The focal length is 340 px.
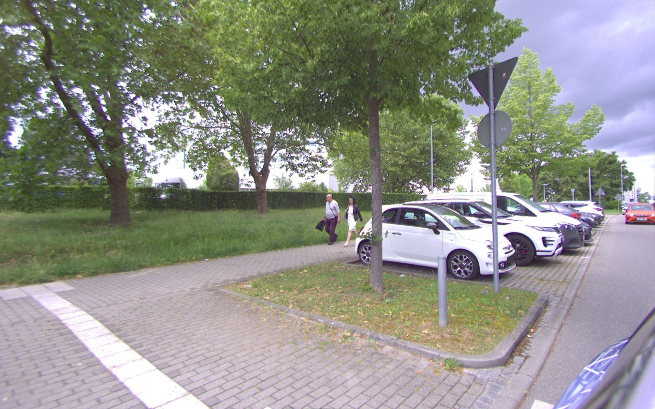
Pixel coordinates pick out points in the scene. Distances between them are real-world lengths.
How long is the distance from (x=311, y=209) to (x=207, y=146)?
27.0ft

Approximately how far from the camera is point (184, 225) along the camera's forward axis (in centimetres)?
1321

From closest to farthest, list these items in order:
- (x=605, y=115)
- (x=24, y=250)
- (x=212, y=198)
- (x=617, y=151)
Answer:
(x=24, y=250) < (x=605, y=115) < (x=212, y=198) < (x=617, y=151)

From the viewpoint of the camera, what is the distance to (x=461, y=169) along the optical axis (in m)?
31.0

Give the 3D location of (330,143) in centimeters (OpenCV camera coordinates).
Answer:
(53, -422, 2596)

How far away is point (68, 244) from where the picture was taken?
8658 millimetres

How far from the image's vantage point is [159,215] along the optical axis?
56.7 feet

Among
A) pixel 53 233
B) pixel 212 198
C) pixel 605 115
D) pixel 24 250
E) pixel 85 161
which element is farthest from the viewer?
pixel 212 198

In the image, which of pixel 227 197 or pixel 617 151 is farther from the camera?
pixel 617 151

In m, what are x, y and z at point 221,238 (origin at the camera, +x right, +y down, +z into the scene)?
(-3.36, 1.20, 11.27)

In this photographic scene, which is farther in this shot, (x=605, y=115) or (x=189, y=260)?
(x=605, y=115)

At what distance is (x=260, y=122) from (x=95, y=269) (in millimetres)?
4700

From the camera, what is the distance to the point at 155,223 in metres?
13.3

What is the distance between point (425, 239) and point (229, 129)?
21361 millimetres

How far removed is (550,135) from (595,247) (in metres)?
7.07

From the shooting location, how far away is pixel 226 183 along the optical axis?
37.2 m

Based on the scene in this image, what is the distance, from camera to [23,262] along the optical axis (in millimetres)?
7472

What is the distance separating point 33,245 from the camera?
8.27 m

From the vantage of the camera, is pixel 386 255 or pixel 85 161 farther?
pixel 85 161

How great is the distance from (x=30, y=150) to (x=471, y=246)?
14.2 m

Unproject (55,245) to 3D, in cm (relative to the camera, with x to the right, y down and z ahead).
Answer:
(-663, 108, 841)

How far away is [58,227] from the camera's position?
11962 millimetres

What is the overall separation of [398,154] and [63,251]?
87.3 ft
